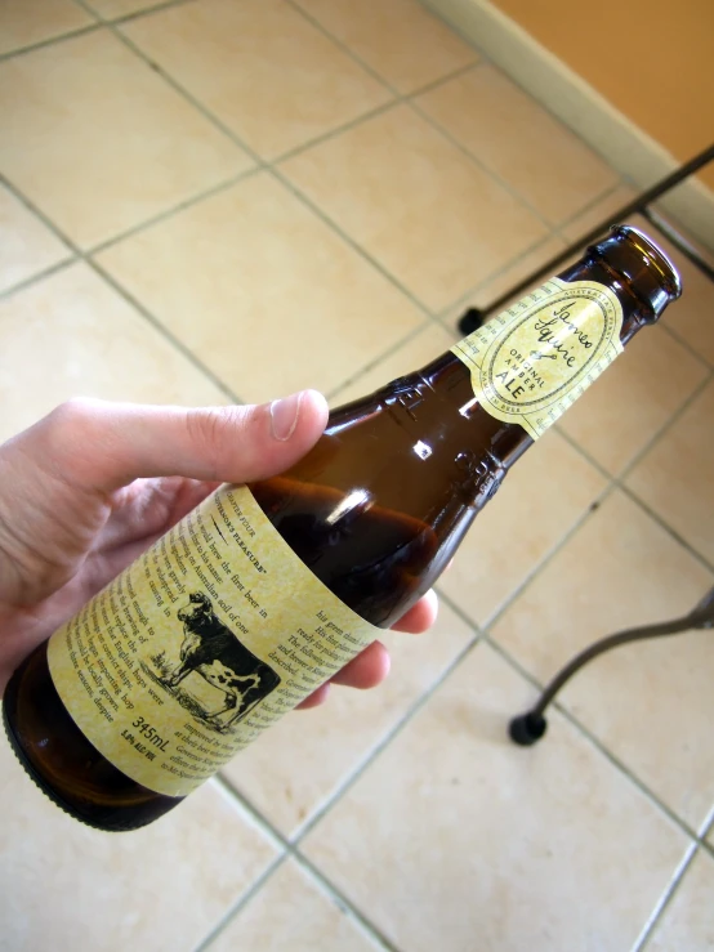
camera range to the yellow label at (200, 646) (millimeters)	310
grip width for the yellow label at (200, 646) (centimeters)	7.5
